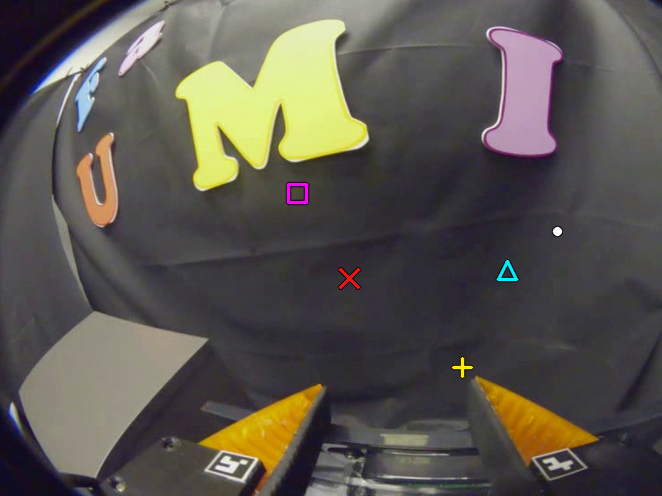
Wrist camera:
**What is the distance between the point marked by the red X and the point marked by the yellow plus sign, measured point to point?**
381mm

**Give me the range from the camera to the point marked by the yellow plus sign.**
593mm

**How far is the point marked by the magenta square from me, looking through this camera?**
518mm

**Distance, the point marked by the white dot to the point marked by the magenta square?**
480mm

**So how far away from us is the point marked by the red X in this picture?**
565mm

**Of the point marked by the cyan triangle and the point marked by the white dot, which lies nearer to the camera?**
the point marked by the white dot

